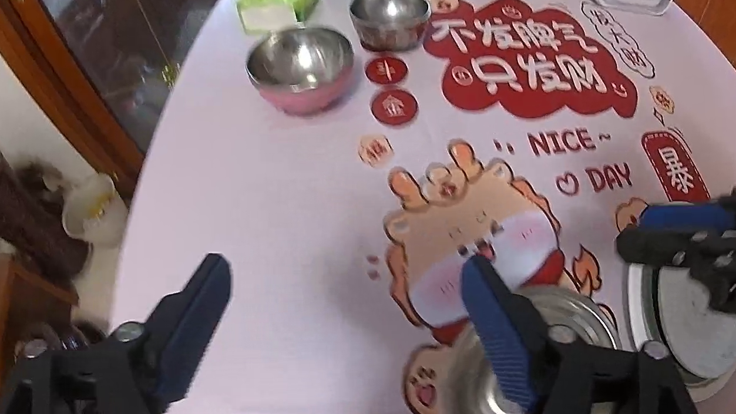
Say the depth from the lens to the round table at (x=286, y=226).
about 346 millimeters

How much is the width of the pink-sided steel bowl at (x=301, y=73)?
about 121 millimeters

